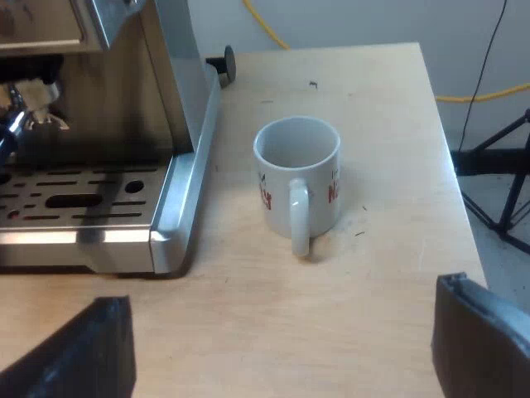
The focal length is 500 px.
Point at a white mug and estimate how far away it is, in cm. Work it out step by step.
Pixel: (297, 182)
Opposite edges: (296, 116), (296, 254)
Size in pixels = 254 - 116 = 138 px
True size ≈ 13.4 cm
Depth = focal length · true size / size in pixels = 500 · 13.4 / 138 = 48.6 cm
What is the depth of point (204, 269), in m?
0.491
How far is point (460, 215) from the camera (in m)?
0.510
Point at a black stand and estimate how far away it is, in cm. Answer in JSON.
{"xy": [517, 189], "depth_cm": 134.5}
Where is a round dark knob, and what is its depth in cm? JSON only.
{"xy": [225, 65], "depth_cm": 69.9}
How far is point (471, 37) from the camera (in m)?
1.152
